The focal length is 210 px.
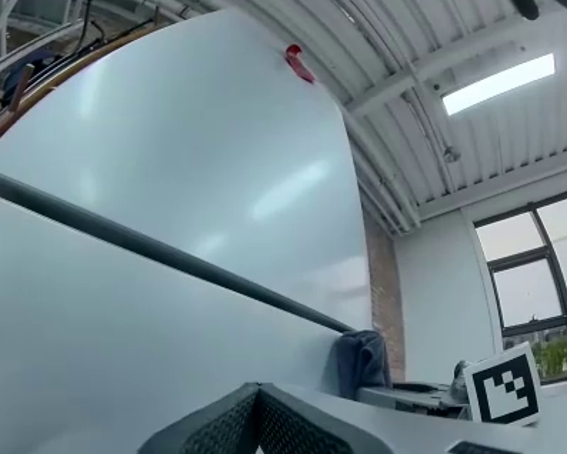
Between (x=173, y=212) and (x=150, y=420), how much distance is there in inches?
5.41

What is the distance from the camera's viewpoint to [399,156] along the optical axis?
97.36 inches

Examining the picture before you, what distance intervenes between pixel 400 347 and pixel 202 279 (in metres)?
2.764

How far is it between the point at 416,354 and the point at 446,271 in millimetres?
1099

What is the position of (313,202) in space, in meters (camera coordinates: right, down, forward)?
(0.043, -0.037, 0.323)

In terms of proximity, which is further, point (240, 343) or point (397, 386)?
point (397, 386)

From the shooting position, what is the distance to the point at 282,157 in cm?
30.4

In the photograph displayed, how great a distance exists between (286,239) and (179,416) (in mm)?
186

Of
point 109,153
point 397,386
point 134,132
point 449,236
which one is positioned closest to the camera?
point 109,153

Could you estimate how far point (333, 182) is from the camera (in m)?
0.426

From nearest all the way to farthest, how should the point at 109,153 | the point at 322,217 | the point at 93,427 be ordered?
the point at 93,427 < the point at 109,153 < the point at 322,217

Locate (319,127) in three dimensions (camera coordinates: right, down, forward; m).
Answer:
(0.083, -0.228, 0.500)

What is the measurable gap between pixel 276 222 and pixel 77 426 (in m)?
0.229

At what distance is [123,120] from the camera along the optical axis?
14.7 centimetres

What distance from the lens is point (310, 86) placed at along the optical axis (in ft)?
2.037

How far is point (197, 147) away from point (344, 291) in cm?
25.8

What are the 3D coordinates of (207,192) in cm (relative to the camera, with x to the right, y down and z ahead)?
(-6.2, -3.1, 17.8)

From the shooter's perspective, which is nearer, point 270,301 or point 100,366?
point 100,366

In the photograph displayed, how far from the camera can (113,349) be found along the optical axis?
0.082 meters

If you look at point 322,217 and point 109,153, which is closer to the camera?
point 109,153

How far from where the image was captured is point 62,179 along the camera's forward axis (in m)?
0.096

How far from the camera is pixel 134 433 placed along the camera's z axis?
0.066 m

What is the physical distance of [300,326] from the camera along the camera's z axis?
19.7 centimetres
